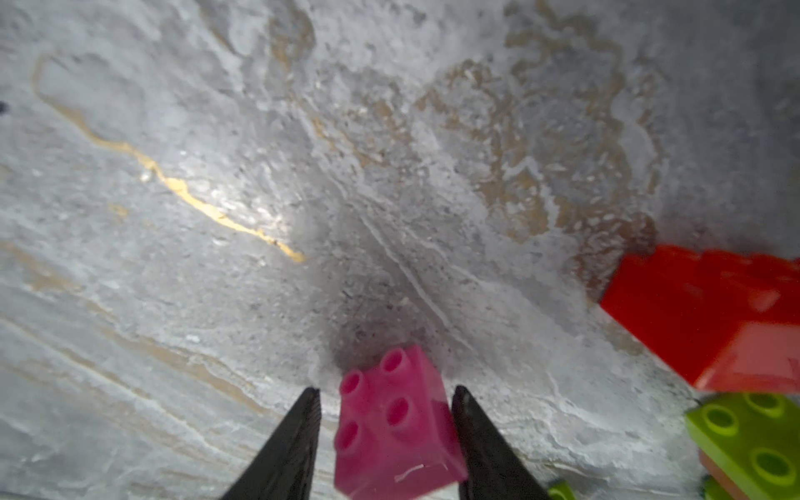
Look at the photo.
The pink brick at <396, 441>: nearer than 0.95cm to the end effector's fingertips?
nope
